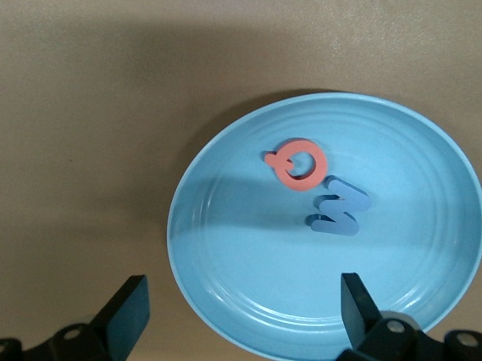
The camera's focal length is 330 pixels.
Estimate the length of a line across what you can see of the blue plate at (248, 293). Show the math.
True span: about 19.2 cm
Edges: (172, 272), (476, 178)
Span in the image = sqrt((476 - 172)^2 + (272 - 178)^2) = 318 px
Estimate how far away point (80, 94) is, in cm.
19.9
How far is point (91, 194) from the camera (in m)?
0.221
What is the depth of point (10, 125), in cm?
20.6
